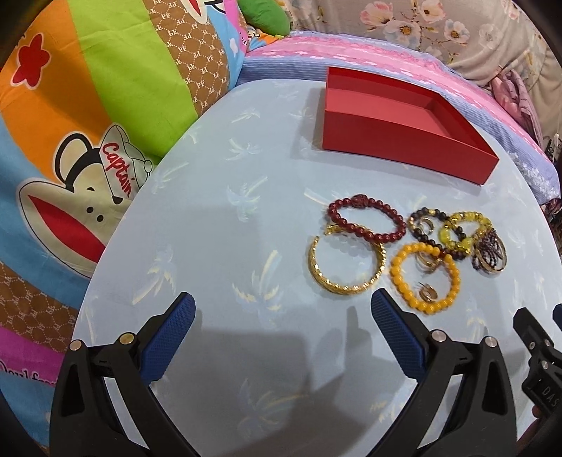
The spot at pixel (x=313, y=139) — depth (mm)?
The spot at pixel (x=313, y=139) sits about 247 mm away.

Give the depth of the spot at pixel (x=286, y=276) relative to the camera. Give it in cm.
The camera is 15.1 cm from the spot at pixel (x=286, y=276).

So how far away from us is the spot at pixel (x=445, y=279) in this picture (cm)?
I'd say 13.9 cm.

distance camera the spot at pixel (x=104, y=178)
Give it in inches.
The camera is 8.0 in from the spot at pixel (x=104, y=178).

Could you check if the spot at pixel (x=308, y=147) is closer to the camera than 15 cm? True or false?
False

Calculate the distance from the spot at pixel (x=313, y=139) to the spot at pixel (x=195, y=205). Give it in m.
Estimated: 0.159 m.

